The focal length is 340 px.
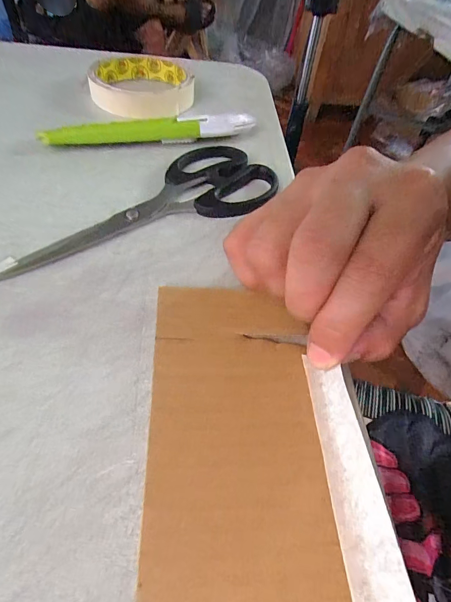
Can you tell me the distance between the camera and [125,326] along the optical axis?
0.518 feet

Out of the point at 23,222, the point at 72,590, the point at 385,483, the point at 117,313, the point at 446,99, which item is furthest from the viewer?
the point at 446,99

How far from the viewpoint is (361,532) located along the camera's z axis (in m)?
0.110

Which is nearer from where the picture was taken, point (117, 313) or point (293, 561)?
point (293, 561)

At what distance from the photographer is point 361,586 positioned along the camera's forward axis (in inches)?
4.00

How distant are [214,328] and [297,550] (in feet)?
0.281

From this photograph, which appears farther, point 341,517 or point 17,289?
point 17,289

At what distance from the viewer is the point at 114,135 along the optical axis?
0.794 ft

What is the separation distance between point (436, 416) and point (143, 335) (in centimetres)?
32.3

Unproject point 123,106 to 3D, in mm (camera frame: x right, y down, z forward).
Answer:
(-85, -162, 287)

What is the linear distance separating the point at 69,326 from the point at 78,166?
0.130 meters

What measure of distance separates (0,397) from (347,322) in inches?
5.32

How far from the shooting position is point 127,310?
0.536 feet

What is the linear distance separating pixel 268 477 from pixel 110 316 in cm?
9.7

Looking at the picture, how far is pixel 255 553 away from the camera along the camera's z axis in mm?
104

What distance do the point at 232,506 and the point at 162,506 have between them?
0.023 m

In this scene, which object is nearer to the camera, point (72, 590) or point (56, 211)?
point (72, 590)

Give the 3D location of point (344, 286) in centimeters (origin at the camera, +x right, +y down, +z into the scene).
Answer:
(4.3, -0.5, 12.6)

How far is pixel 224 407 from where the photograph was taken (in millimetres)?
132

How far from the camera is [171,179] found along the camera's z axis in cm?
22.6

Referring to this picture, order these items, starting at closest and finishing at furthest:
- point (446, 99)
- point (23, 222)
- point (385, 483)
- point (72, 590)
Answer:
point (72, 590)
point (23, 222)
point (385, 483)
point (446, 99)

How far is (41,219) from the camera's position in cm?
19.9

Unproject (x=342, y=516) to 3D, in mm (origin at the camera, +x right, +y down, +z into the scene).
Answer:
(39, 71, 113)
